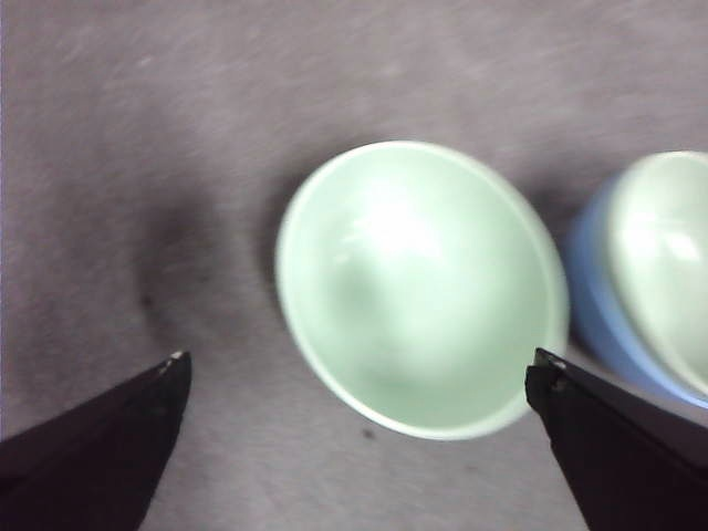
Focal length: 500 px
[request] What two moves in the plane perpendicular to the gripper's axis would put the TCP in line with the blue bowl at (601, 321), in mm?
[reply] Move 128 mm right and 50 mm down.
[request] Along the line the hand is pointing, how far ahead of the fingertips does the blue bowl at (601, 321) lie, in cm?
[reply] About 12.7 cm, forward only.
